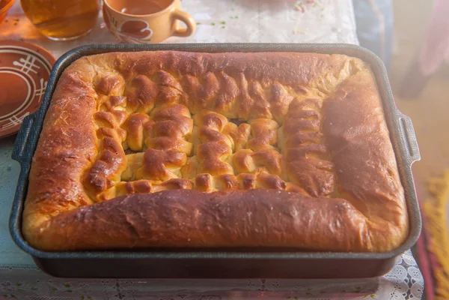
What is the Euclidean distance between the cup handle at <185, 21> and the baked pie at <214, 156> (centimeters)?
21.7 centimeters
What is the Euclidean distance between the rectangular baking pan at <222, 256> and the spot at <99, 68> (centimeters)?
26.0 centimeters
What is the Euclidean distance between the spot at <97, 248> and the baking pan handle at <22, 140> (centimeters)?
14.0 centimeters
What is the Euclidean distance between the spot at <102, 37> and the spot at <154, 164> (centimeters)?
27.6 centimeters
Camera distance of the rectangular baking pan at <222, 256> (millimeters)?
549 millimeters
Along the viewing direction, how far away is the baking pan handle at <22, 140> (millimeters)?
614 millimeters
